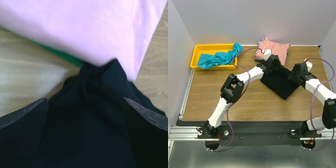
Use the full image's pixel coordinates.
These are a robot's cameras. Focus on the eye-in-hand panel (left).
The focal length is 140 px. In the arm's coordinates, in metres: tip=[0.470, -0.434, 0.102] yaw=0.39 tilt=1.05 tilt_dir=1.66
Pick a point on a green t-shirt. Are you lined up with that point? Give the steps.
Green t-shirt: pixel (71, 59)
Going straight down, the gripper lands at: (70, 100)
Gap right in the picture ≈ 0.004 m
Gap up in the picture ≈ 0.062 m
Picture right, in the arm's axes = (cos(yaw), sin(yaw)) = (cos(0.39), sin(0.39)) = (0.925, 0.380)
Picture up, in the arm's axes = (-sin(yaw), cos(yaw)) = (-0.380, 0.925)
Move = gap right × picture right + gap up × picture up = 0.004 × (0.925, 0.380) + 0.062 × (-0.380, 0.925) = (-0.020, 0.059) m
Target = tip + move = (0.470, -0.434) + (-0.020, 0.059) = (0.450, -0.375) m
Length of the move = √((-0.020)² + 0.059²) = 0.062 m
Lined up (within 0.02 m)? 0.062 ≥ 0.02, so no
